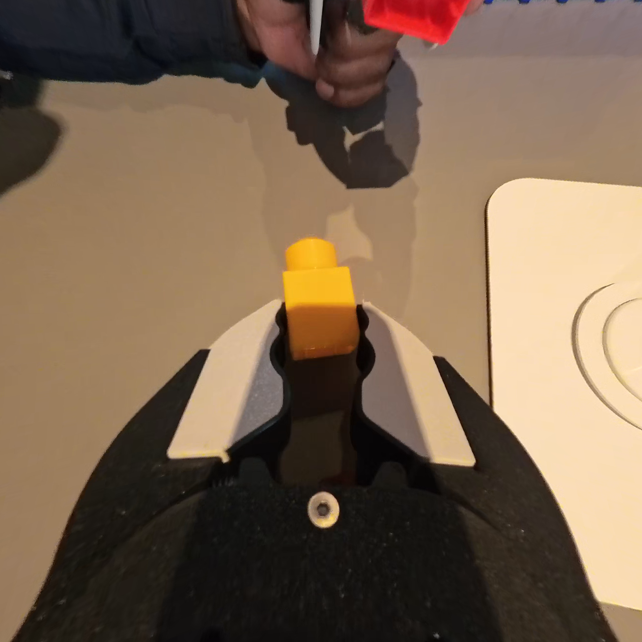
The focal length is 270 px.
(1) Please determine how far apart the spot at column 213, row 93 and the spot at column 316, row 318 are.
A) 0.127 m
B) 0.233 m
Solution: B
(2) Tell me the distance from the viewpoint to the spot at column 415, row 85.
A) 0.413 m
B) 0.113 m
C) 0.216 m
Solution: C
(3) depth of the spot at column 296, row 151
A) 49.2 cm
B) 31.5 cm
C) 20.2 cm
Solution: C
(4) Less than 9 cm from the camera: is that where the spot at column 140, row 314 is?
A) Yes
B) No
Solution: B
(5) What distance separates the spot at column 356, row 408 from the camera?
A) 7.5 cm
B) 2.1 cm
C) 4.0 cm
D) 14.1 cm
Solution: A
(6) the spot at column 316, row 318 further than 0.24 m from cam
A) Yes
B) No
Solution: B
